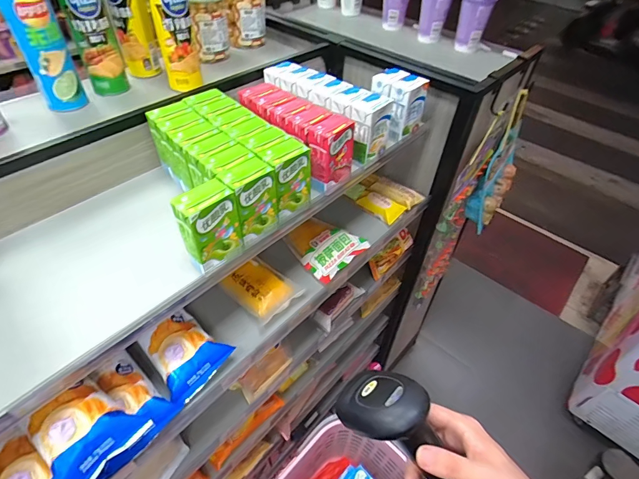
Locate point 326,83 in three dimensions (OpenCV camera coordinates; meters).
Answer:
(0.012, -0.276, 0.662)

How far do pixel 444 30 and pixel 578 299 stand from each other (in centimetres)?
215.7

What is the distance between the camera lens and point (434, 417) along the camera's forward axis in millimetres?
386

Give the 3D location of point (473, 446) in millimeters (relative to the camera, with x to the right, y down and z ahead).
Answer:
(145, 195, 354)

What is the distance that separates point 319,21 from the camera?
1.159 m

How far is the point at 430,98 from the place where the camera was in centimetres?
78.5

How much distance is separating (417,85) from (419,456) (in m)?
0.584

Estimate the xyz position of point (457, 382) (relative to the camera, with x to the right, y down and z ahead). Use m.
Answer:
(0.684, 0.709, 1.866)

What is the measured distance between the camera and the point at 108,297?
0.494 meters

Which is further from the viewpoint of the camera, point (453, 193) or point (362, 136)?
point (453, 193)

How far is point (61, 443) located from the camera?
407mm

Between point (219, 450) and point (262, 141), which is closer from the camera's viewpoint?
point (262, 141)

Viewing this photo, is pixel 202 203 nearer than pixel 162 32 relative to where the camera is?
Yes

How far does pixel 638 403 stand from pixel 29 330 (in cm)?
181.9

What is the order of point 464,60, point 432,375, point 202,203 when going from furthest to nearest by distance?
1. point 432,375
2. point 464,60
3. point 202,203

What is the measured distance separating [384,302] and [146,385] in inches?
28.70

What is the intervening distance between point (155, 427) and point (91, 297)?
18.9cm

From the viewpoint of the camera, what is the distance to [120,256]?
1.788ft

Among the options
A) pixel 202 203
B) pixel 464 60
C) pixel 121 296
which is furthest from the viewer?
pixel 464 60

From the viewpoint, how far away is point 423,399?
354mm

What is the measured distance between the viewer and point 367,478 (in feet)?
2.953

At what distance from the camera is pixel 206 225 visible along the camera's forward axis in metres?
0.444

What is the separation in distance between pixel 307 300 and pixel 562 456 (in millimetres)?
1642
